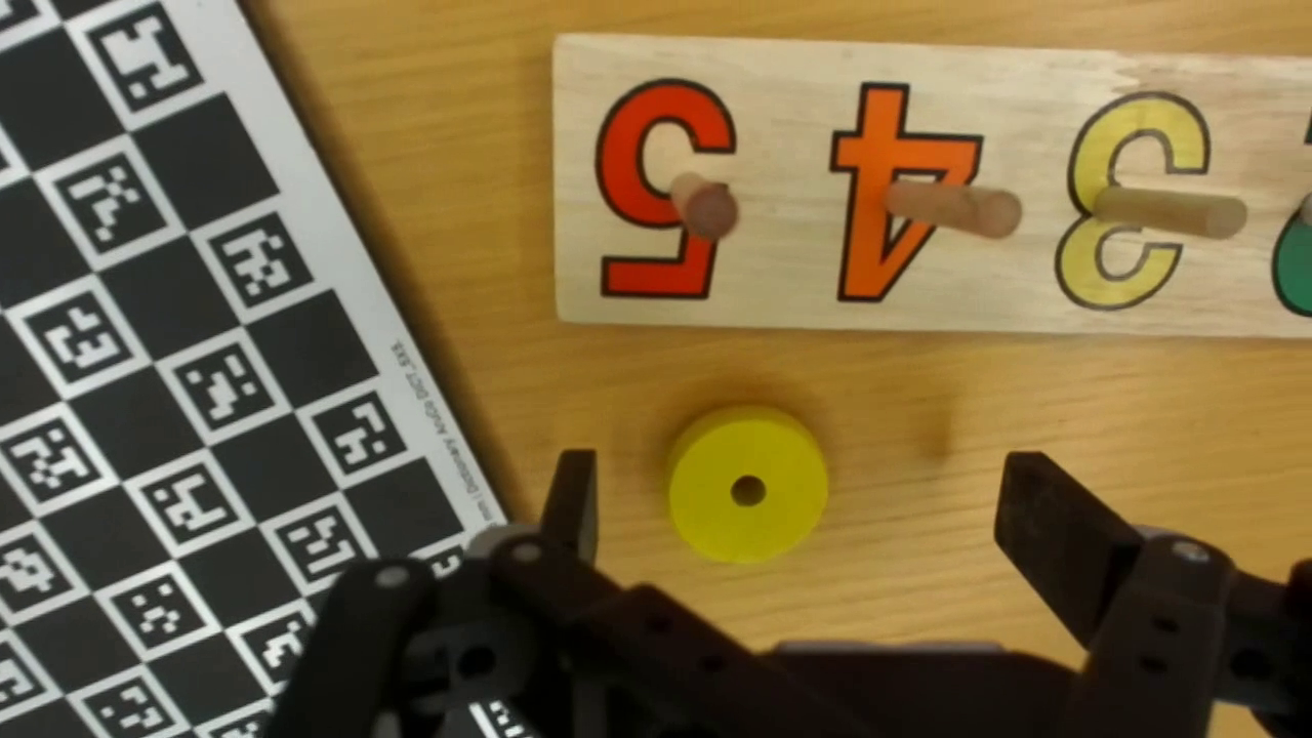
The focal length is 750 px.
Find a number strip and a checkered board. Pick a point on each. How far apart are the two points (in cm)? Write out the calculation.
Number strip: pixel (779, 257), depth ≈ 14.8 cm
Checkered board: pixel (216, 338), depth ≈ 15.2 cm
Difference across the image ≈ 11.4 cm
Depth difference = 15.2 − 14.8 = 0.4 cm
Distance = √(difference across the image² + depth difference²) = √(11.4² + 0.4²) = 11.4 cm
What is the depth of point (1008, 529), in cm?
15.5
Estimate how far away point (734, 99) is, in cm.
13.9
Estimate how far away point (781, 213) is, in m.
0.14
